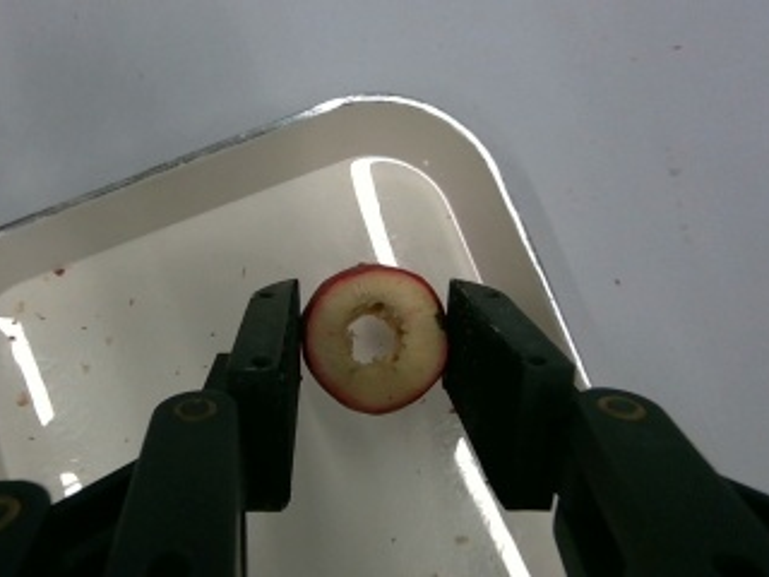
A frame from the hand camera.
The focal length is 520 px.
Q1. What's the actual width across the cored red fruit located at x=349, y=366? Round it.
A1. About 2 cm, judging by the image.

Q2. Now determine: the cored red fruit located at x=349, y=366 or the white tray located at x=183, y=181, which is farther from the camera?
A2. The white tray lies farther out.

